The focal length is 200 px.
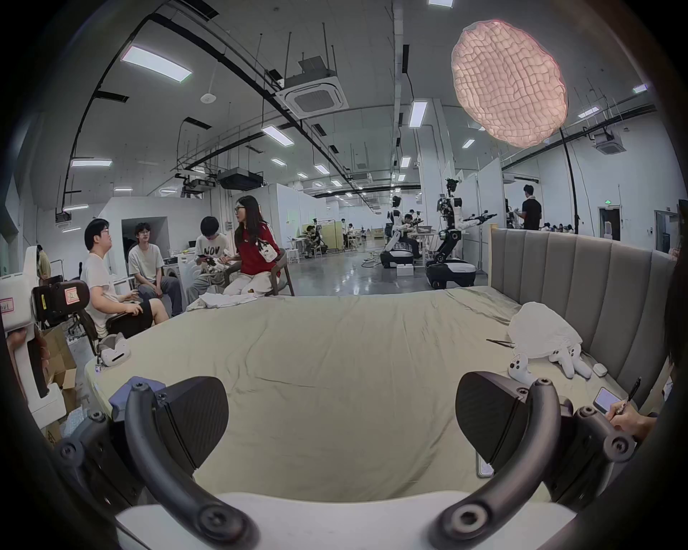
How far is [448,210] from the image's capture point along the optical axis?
8.043 feet

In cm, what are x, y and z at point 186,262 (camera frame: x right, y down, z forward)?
(-213.8, -17.9, 222.4)

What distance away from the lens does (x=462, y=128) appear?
5160 mm

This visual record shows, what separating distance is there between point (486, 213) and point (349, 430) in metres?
2.892

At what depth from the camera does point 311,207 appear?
25.668 feet

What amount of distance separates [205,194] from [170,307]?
23.319 ft

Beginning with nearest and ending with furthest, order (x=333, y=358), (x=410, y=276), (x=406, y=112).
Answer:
(x=333, y=358) → (x=410, y=276) → (x=406, y=112)

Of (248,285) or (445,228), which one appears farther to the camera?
(445,228)

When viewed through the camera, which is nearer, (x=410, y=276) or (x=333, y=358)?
(x=333, y=358)

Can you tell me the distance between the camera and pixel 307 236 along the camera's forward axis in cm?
716.3

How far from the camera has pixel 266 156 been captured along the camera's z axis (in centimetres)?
682.6

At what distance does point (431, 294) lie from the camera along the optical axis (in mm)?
1082

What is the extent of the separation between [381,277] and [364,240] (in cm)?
395.8

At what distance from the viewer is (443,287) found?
100.89 inches

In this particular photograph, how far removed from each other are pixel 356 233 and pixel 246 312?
6782 mm

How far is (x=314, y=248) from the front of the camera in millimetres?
7225

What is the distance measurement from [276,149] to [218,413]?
8534mm

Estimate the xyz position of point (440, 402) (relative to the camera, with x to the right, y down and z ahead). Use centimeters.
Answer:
(21.7, 28.7, 37.0)

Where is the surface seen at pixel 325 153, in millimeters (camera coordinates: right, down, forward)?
(-685, -4554, 6692)

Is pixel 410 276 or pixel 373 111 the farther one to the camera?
pixel 373 111

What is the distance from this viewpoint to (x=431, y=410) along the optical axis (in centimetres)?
35.5

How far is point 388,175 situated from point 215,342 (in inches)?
329.44

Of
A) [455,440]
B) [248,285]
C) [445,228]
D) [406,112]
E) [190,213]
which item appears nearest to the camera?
[455,440]
